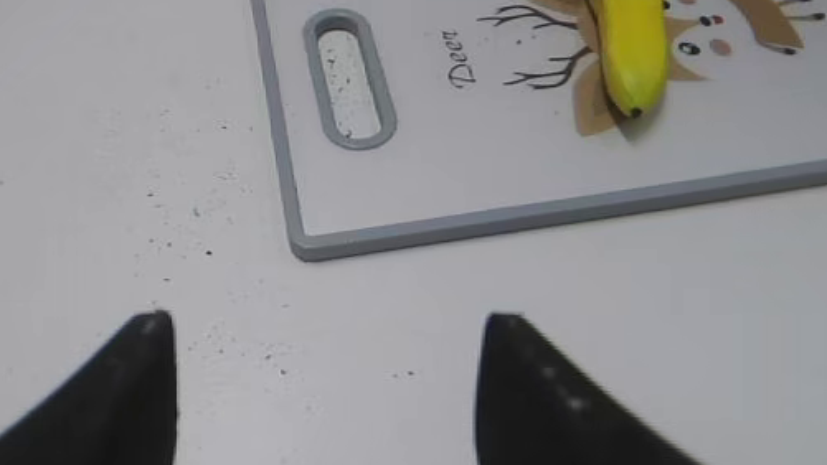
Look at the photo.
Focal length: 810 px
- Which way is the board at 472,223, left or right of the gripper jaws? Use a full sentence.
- Relative to the end effector, the board at 472,223 falls on the right.
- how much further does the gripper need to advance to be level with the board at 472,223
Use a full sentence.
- The remaining forward travel before the fingers are even with the board at 472,223 is 263 millimetres.
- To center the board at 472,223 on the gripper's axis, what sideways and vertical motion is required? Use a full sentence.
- To line the gripper up with the board at 472,223 in its own frame, it should move 76 millimetres to the right and 97 millimetres down.
